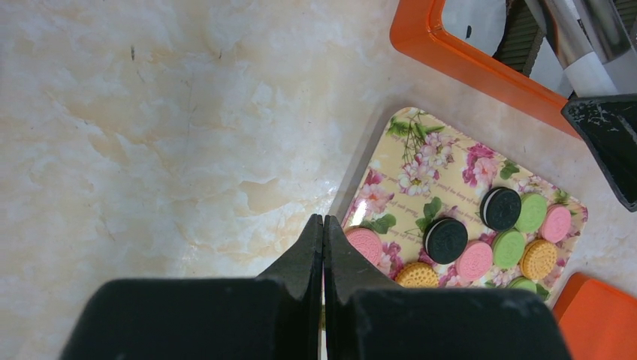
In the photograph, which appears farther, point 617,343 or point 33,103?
point 617,343

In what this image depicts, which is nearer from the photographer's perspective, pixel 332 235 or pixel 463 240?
pixel 332 235

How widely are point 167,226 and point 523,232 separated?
14.14 inches

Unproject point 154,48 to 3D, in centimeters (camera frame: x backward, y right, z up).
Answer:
(-21.8, -11.5, 9.0)

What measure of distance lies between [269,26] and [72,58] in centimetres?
13.0

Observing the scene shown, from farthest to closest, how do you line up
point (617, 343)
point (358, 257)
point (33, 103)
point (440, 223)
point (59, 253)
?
point (617, 343)
point (440, 223)
point (59, 253)
point (33, 103)
point (358, 257)

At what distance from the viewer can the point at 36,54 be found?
0.20 m

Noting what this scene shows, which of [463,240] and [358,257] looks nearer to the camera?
[358,257]

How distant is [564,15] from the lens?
203 mm

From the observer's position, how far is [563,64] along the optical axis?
0.701ft

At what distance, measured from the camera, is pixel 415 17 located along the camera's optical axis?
0.23m

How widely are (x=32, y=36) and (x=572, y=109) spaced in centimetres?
34.5

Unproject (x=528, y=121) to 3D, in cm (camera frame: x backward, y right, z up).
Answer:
(-33.8, 21.5, 6.2)

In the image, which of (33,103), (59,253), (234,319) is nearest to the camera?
(234,319)

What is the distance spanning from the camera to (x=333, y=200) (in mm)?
285

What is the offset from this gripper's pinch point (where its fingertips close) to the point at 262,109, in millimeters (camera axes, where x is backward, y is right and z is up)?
(-100, -47, 74)

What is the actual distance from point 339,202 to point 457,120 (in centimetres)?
13.8

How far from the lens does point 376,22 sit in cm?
26.3

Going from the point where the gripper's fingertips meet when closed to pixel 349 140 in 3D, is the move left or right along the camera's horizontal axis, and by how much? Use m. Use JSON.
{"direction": "right", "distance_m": 0.022}

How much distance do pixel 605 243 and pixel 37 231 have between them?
0.61 m

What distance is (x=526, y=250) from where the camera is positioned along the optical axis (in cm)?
36.6

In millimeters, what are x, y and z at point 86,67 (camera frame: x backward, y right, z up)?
(-208, -154, 73)

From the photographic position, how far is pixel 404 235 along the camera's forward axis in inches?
12.30

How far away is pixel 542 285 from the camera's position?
0.39 m

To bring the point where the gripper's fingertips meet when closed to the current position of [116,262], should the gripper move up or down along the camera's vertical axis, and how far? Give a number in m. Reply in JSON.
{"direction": "down", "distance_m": 0.042}

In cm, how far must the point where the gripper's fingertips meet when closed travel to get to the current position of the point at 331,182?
13.3

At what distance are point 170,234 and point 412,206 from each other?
0.21 m
